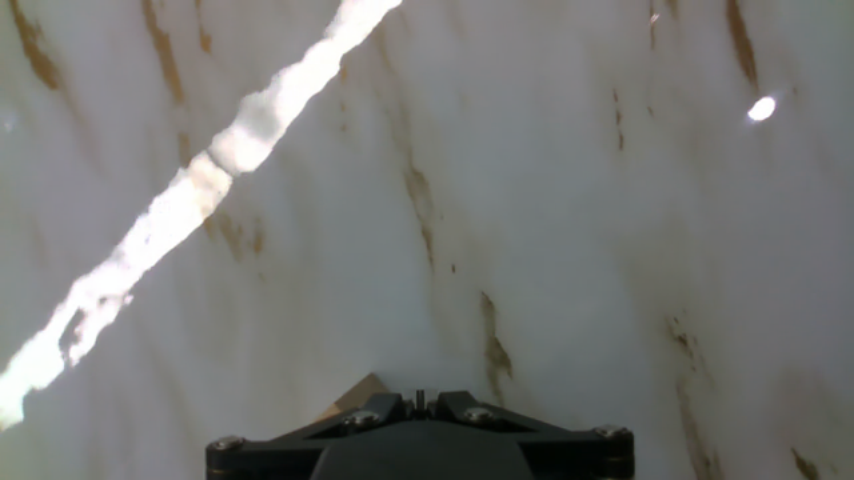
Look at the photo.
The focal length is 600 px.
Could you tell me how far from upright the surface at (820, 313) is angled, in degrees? 90
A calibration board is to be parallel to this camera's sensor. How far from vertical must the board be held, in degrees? 80
